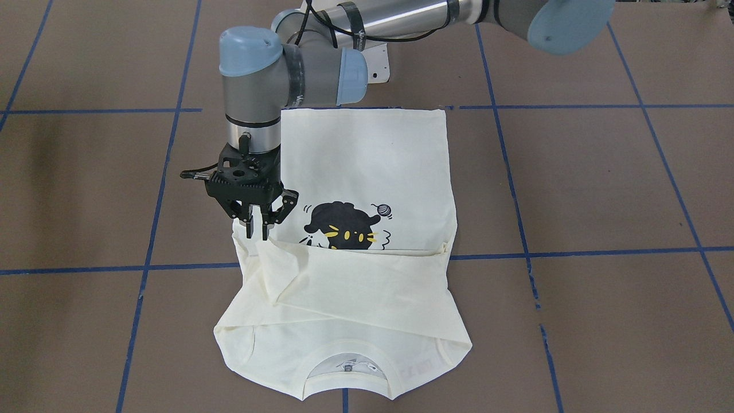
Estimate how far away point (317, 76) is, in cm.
52.4
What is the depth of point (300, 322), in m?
0.775
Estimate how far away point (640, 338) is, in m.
0.789
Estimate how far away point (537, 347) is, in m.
0.778
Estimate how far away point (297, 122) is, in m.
0.972
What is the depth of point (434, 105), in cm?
101.5
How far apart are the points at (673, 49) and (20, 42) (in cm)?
178.8
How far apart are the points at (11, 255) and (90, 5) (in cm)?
73.8
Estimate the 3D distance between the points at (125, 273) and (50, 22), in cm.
78.0
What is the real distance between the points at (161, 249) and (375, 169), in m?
0.491
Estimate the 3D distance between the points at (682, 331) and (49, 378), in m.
1.222
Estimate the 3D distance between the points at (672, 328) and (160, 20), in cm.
144.6
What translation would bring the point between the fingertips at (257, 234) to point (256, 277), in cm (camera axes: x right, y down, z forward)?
-2.8, 9.1, 9.2
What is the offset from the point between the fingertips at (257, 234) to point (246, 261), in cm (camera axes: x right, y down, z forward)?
-5.6, 6.3, 11.9
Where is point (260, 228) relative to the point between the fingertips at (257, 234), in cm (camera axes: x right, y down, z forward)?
-3.7, -0.5, 15.8
